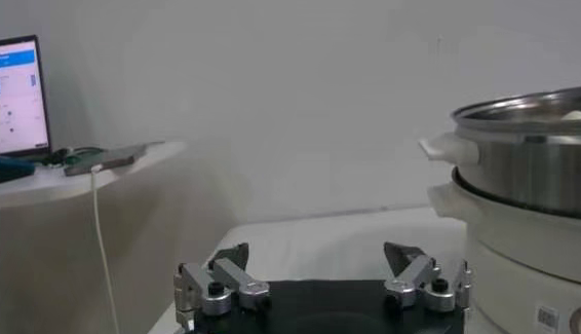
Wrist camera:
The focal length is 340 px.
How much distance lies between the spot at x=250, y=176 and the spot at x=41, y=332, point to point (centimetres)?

77.2cm

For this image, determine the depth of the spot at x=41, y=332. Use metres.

0.945m

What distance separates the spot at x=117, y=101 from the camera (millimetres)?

763mm

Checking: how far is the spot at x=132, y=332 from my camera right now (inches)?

35.5in

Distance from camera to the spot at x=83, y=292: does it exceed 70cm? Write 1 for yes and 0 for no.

1

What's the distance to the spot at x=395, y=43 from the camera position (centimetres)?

64.2cm

